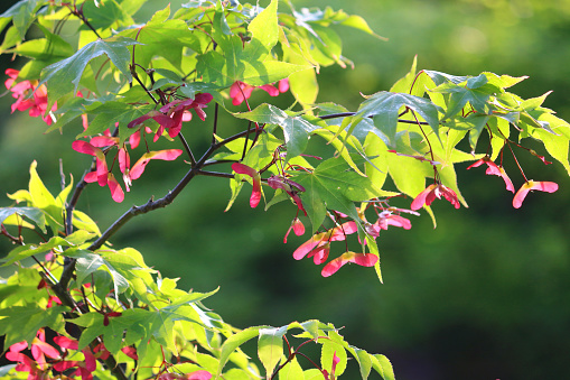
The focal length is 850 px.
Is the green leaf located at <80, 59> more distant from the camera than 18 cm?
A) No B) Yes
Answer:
B)
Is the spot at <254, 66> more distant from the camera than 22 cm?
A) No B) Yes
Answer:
B)
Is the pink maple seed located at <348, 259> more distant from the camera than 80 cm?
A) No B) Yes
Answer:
A)
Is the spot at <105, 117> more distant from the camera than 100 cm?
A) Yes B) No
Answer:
B)
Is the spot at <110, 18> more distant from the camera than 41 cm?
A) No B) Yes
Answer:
B)
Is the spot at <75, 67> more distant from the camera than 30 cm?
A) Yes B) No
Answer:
A)
